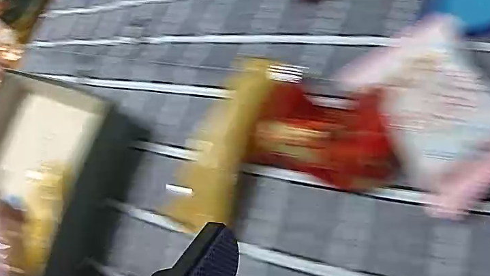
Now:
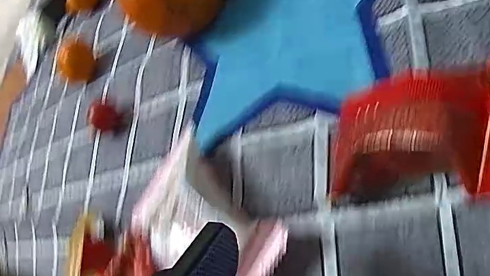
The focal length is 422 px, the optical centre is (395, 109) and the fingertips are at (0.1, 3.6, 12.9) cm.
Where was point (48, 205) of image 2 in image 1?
[181, 52]
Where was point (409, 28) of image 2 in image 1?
out of view
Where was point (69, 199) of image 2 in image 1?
[222, 52]
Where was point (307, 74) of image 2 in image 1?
out of view
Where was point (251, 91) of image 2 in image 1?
out of view
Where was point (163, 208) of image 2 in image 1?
[422, 77]
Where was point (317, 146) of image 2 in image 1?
out of view
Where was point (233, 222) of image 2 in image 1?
out of view
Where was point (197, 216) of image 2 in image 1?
[476, 91]
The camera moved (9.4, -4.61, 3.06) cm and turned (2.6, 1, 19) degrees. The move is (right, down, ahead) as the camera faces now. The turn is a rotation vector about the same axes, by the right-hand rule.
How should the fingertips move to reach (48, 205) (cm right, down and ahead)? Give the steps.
Match in image 1: (181, 52)
Lens distortion: too large to triangulate
Depth ≈ 21.8 cm
Right of the camera ≈ -24.5 cm
Down from the camera ≈ 6.8 cm
Offset = (right, down, depth) - fingertips = (-24.5, 6.8, 21.8) - (0.1, 3.6, 12.9) = (-24.6, 3.2, 8.9) cm
Between the fingers? no
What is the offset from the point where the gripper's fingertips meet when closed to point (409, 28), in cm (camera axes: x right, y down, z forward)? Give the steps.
Match in image 1: out of view, so can't triangulate
Depth ≈ 16.4 cm
Right of the camera = (x - centre x) * depth / focal length = (409 - 395) * 16.4 / 422 = 0.5 cm
Down from the camera = (y - centre y) * depth / focal length = (28 - 109) * 16.4 / 422 = -3.1 cm
Offset = (right, down, depth) - fingertips = (0.5, -3.1, 16.4) - (0.1, 3.6, 12.9) = (0.4, -6.7, 3.5) cm
Between the fingers? no
